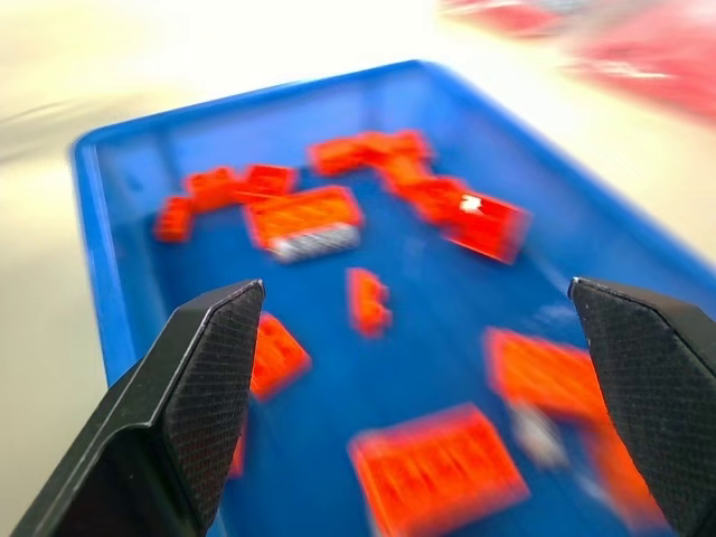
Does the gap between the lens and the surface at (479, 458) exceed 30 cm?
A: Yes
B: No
B
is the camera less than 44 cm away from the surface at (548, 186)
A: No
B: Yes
B
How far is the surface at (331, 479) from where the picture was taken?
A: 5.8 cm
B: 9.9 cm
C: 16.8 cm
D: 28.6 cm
C
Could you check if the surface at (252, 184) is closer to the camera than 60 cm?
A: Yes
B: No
A
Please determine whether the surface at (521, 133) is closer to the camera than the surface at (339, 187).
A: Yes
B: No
A
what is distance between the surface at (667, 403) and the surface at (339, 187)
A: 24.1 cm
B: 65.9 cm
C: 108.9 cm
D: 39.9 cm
A
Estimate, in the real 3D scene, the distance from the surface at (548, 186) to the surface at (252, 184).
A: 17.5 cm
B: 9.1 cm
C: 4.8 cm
A
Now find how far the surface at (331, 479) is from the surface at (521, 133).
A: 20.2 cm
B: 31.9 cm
A
